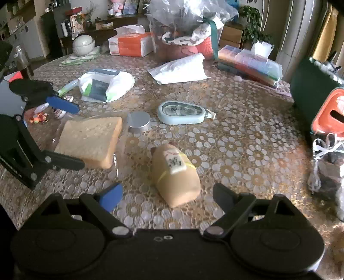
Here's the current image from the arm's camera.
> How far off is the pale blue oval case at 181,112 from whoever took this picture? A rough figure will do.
26 centimetres.
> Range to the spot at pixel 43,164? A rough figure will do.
12 centimetres.
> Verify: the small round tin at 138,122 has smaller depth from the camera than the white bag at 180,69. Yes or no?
Yes.
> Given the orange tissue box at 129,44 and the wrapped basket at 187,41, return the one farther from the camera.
The orange tissue box.
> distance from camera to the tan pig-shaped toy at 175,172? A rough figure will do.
16 centimetres.
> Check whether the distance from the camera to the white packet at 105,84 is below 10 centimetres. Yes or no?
No.
